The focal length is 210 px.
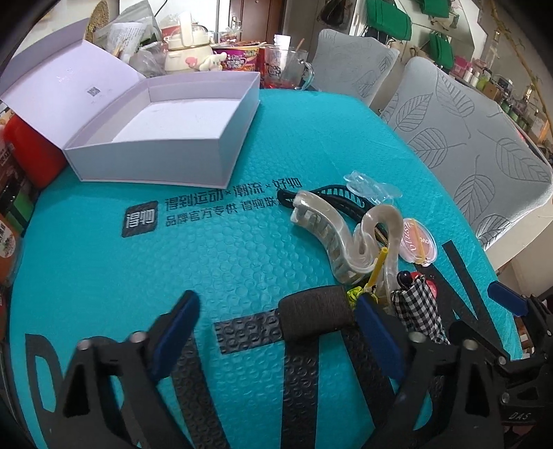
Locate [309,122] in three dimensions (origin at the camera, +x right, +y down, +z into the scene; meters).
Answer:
(0.052, -0.170, 0.290)

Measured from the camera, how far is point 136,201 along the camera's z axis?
0.591ft

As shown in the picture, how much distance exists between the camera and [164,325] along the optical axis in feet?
0.246

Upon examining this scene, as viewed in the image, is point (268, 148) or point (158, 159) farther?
point (268, 148)

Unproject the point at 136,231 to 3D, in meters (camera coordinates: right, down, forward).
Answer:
(-0.125, -0.002, 0.162)

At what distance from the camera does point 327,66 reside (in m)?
0.632

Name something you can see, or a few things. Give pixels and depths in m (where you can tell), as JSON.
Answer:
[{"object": "kettle", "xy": [188, 48]}, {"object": "open lilac box", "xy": [166, 137]}, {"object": "black comb", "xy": [331, 193], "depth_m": 0.198}, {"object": "black band", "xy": [316, 316]}, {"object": "red container", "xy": [31, 152]}, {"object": "checked scrunchie", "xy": [419, 311], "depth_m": 0.099}]

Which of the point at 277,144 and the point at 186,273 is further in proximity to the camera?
the point at 277,144

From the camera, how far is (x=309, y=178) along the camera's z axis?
219mm

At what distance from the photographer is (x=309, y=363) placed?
0.121 m

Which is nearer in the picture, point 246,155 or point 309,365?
point 309,365

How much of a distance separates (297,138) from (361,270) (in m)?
0.202

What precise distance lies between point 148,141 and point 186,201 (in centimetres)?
6.8

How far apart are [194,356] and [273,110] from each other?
338 millimetres

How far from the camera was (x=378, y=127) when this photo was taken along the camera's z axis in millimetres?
304

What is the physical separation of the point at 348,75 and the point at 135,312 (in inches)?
32.89

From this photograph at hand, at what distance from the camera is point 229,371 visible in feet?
0.372

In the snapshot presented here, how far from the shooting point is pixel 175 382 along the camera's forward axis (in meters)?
0.102
